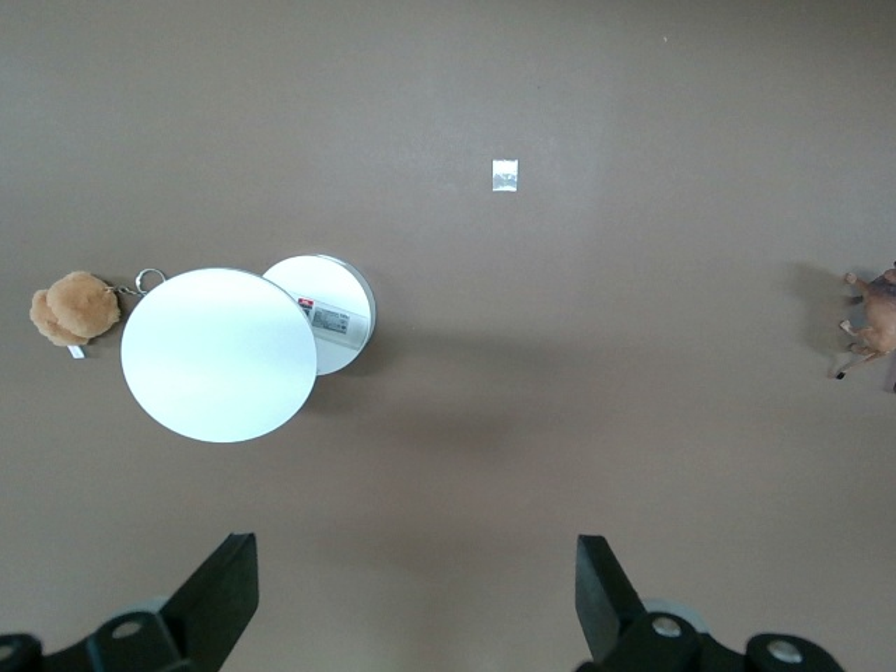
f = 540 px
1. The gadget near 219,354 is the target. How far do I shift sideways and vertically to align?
138 mm to the left and 38 mm up
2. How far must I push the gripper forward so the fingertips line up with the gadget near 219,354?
182 mm
